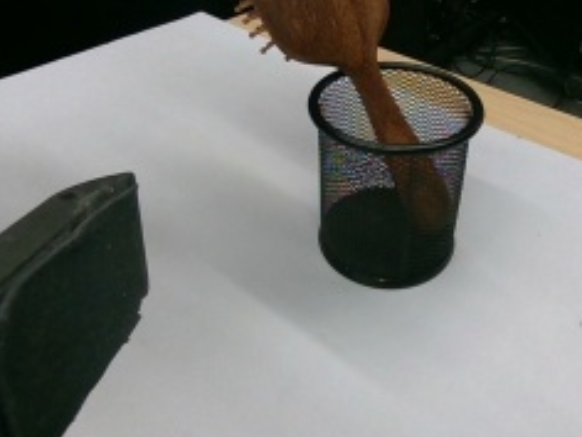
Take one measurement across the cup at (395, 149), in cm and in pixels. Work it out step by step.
Physical size ~ 12.8 cm
Endpoints: (395, 62), (395, 287)
Size in pixels = 287 - 62 = 225 px
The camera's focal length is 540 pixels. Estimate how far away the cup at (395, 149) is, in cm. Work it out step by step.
Depth = focal length * physical size / size in pixels = 540 * 12.8 / 225 = 30.7 cm
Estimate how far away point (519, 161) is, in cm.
40.2
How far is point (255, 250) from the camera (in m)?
0.32
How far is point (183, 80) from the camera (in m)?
0.49
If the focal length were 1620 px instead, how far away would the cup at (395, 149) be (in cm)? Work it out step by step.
Depth = focal length * physical size / size in pixels = 1620 * 12.8 / 225 = 92.2 cm
